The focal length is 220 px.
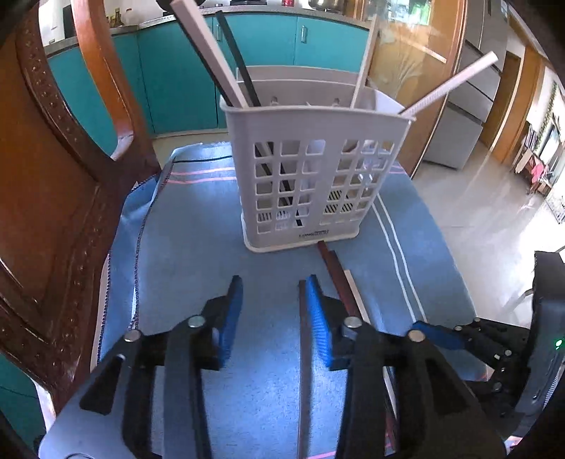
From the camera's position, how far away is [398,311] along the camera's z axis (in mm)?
185

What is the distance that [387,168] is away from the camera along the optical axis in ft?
0.549

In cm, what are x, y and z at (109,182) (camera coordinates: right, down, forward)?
(-15.8, -4.3, 16.4)

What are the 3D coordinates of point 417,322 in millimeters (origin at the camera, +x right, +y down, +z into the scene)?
(145, 96, 167)

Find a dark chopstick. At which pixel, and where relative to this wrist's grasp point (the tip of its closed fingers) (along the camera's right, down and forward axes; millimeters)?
(302, 353), offset (26, 75, 35)

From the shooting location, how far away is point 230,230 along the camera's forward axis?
0.242 meters

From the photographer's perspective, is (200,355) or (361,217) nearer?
(200,355)

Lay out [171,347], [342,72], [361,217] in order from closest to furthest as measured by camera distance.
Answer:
[171,347]
[342,72]
[361,217]

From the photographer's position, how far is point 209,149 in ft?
0.966

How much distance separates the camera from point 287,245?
0.232 meters

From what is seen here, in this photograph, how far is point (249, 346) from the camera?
0.549 ft

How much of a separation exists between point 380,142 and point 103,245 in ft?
0.795

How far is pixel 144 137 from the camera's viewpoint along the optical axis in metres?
0.234

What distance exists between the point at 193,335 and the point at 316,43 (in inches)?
49.37

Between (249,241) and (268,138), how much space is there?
0.413ft

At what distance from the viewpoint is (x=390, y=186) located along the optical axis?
0.932 ft

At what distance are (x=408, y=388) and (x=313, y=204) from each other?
16.0 centimetres
